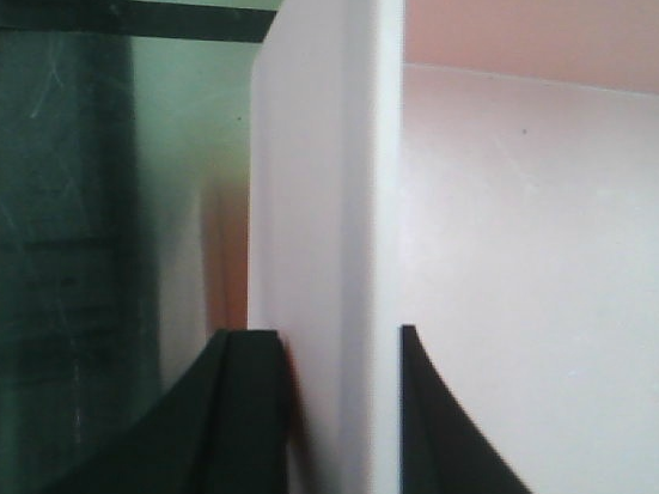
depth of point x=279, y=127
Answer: The camera is 13.7 cm from point x=279, y=127.
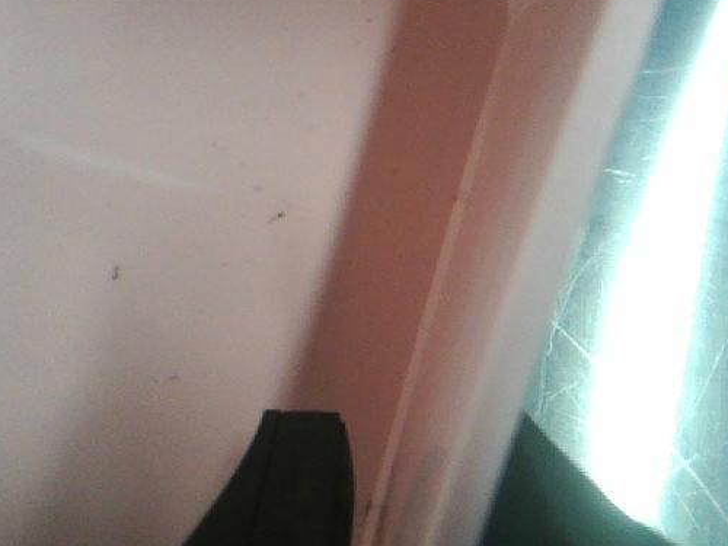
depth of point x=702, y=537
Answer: The camera is 18.1 cm from point x=702, y=537.
